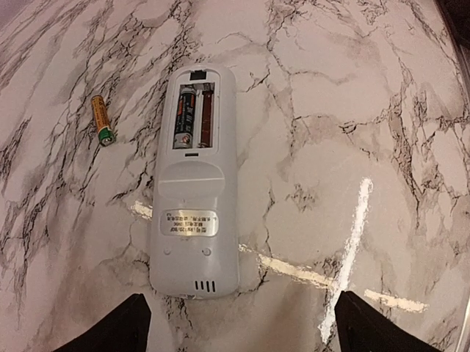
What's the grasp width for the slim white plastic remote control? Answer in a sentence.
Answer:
In reality, the slim white plastic remote control is 4.2 cm wide.
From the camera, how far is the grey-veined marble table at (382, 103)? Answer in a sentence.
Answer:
The distance from the camera to the grey-veined marble table is 16.0 cm.
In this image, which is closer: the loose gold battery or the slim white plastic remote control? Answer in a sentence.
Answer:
Between the loose gold battery and the slim white plastic remote control, the one more in the foreground is the slim white plastic remote control.
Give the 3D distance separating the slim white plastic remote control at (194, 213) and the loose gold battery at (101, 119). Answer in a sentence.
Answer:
A straight line from the slim white plastic remote control to the loose gold battery would be 9.8 cm long.
